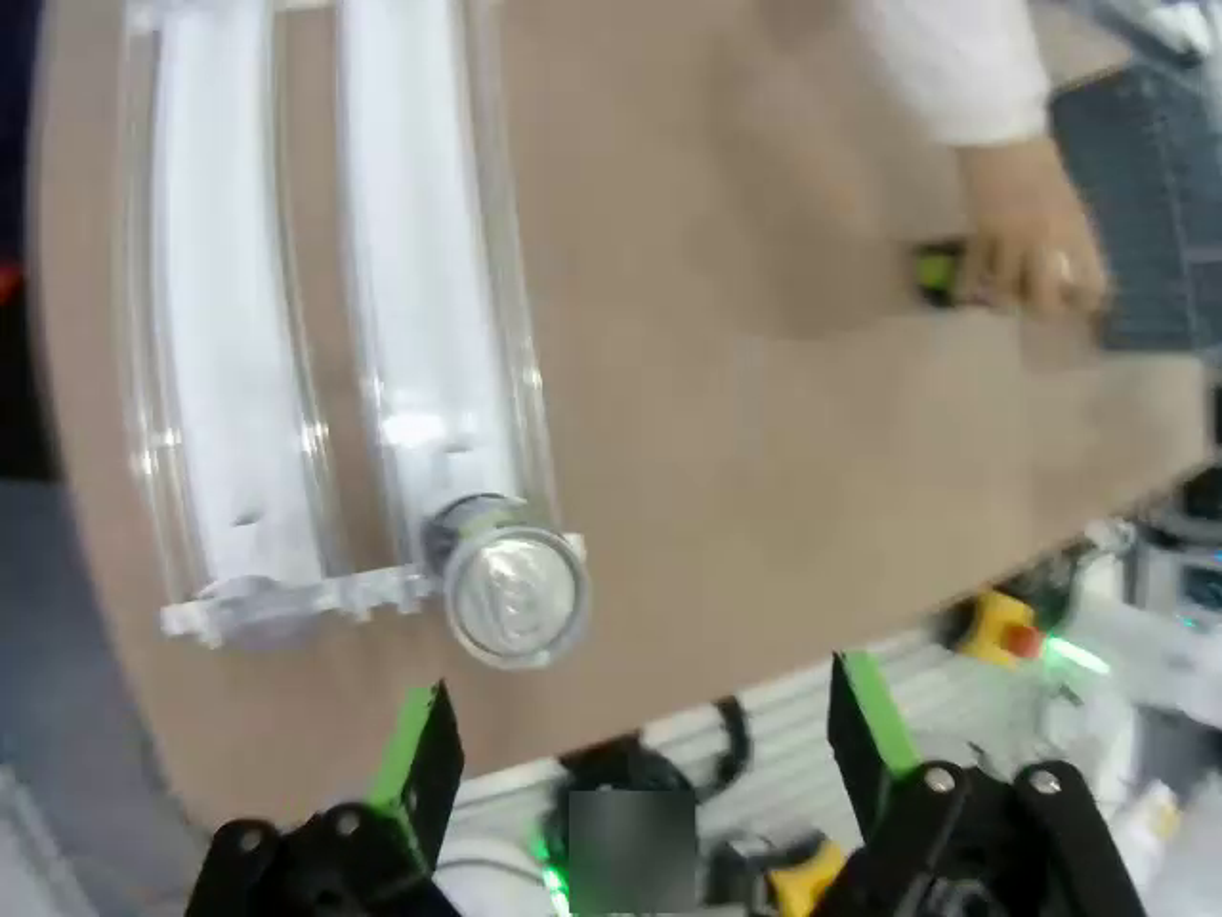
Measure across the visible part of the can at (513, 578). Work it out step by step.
Actual size ≈ 5.4 cm
Edge pixels: (443, 601), (581, 556)
Size in the image = sqrt((581 - 443)^2 + (601 - 556)^2) = 145 px
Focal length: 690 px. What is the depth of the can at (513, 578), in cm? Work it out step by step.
Depth = focal length * actual size / size in the image = 690 * 5.4 / 145 = 25.7 cm
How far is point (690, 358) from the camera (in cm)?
42.7
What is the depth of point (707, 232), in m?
0.42
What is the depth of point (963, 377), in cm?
51.8
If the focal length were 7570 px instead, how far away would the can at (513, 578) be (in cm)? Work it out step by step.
Depth = focal length * actual size / size in the image = 7570 * 5.4 / 145 = 281.9 cm
